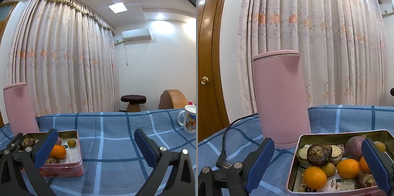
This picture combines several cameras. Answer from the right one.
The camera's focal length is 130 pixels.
Judging by eye, point (323, 134) is 25.3 cm from the camera.
The depth of the tall pink kettle at (281, 97) is 27.2 cm.
The camera sees the purple round fruit at (355, 146) at a depth of 19.7 cm.
Of point (370, 8) and point (369, 125), the more distant from the viewpoint is point (370, 8).
The camera depth at point (316, 2) is 101.4 cm.
